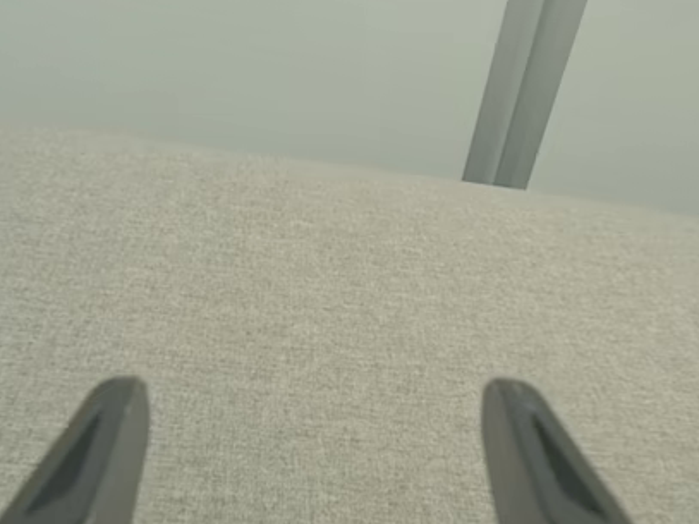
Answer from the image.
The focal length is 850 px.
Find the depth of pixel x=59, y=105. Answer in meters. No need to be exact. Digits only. 0.78
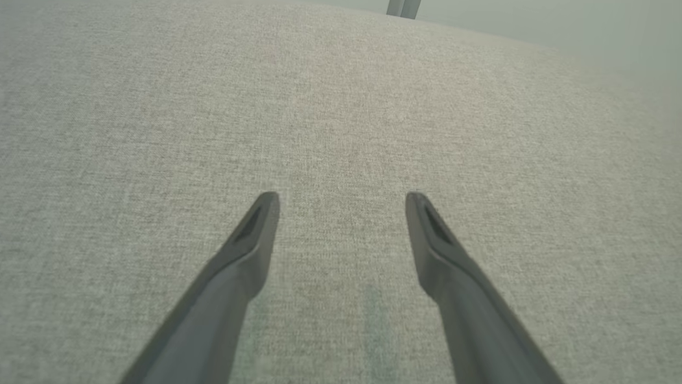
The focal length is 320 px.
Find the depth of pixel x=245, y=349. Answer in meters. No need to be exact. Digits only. 0.12
